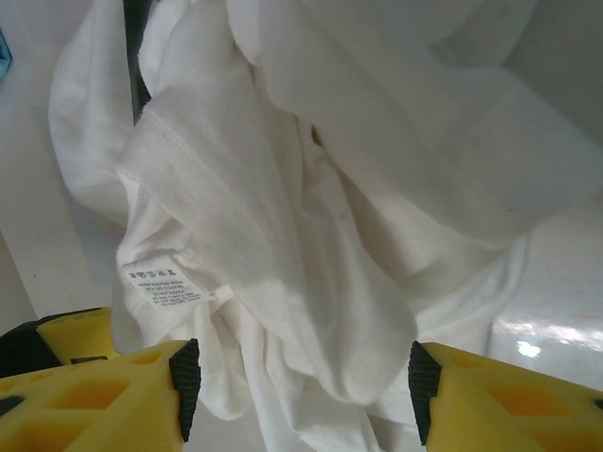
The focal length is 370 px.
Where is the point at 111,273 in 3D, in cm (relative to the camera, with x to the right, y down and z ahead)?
(-17.4, 4.4, 34.0)

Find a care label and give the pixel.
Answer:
(165, 283)

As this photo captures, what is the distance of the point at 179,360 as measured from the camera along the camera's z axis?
0.081 m

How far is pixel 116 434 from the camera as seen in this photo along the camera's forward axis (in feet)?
0.182

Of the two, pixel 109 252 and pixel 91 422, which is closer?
pixel 91 422

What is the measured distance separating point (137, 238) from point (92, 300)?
31.7 cm

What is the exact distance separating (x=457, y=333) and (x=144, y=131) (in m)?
0.134

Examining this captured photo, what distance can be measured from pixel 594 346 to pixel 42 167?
43.8 centimetres

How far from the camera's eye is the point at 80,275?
39.6 centimetres

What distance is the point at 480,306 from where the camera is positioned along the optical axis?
0.135 meters

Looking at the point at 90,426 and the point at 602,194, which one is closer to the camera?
the point at 90,426

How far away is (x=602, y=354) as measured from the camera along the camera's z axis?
0.117m

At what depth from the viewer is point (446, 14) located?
0.361ft

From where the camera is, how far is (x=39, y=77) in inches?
11.98

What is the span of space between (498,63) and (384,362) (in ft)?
0.313

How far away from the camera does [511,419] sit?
57 millimetres

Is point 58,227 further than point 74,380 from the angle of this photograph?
Yes

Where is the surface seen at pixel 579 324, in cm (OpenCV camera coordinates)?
(9.0, 3.2, 11.8)
